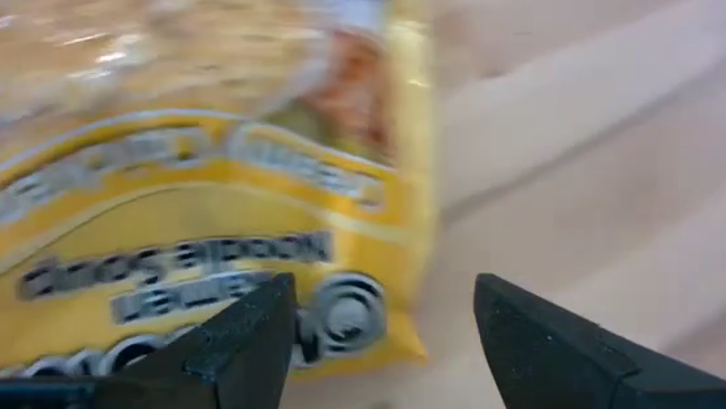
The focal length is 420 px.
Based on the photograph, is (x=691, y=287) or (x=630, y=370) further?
(x=691, y=287)

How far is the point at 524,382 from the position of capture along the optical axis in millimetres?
82

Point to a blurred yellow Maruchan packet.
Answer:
(176,175)

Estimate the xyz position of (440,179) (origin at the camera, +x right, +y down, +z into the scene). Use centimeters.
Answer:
(2.8, -0.9, 15.5)

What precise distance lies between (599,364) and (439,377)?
0.096m

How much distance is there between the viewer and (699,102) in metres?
0.192

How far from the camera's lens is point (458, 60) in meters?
0.160

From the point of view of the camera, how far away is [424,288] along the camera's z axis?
0.151m

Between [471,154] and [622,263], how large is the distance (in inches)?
3.18

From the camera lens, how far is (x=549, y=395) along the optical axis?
0.073 metres

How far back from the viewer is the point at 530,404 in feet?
0.261

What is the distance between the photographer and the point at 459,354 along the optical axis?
0.153m

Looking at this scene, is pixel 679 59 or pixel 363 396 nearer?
pixel 363 396

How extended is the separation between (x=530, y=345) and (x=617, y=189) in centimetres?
12.6

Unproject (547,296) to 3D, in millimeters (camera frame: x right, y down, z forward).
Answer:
(71, 36, 165)

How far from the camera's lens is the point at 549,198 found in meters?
0.167

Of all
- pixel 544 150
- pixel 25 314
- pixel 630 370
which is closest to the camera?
pixel 630 370

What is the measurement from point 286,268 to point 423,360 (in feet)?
0.213
